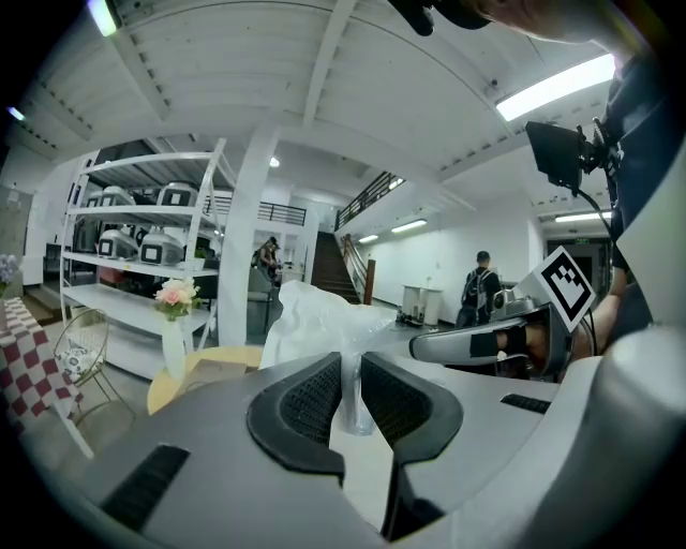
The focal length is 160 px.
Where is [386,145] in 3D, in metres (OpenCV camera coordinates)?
(0.504, -1.666, 1.745)

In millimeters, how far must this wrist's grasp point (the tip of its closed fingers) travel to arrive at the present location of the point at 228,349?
839

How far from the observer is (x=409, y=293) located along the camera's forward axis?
3.647 meters

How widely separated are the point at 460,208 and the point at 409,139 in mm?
2085

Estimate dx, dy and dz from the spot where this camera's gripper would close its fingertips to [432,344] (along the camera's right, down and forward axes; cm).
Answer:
(7.0, 1.2, 2.2)

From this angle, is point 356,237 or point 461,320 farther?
point 356,237

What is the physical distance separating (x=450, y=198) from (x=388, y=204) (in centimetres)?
134.0

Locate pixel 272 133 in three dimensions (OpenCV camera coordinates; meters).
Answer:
(-0.784, -1.482, 1.301)

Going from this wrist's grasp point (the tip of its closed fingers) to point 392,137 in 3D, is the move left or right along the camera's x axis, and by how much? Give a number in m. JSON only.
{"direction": "right", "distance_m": 0.550}

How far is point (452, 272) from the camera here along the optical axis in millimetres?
3004

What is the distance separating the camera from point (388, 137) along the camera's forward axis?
63.81 inches

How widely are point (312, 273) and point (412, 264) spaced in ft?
8.599

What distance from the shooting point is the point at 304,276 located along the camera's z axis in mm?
3719

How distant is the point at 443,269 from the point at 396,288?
168.4 cm

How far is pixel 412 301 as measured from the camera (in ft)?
11.701

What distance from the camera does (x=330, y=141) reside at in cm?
157.4

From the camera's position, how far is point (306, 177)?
6168 millimetres

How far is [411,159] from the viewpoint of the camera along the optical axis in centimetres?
188.8

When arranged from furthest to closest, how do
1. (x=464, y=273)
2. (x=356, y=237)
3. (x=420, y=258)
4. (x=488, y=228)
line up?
(x=356, y=237) > (x=420, y=258) > (x=464, y=273) > (x=488, y=228)

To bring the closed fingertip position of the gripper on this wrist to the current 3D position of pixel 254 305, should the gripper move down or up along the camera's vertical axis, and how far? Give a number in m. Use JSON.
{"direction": "down", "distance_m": 0.575}

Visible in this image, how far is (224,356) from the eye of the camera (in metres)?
0.575

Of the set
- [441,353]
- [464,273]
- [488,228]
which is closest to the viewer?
[441,353]

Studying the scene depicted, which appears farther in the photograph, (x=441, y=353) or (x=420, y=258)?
(x=420, y=258)

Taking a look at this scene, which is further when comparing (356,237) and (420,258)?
(356,237)

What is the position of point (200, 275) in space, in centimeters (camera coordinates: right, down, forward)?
(-105.8, 0.7, 94.1)

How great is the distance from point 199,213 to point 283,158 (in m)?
5.797

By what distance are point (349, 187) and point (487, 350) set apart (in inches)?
293.08
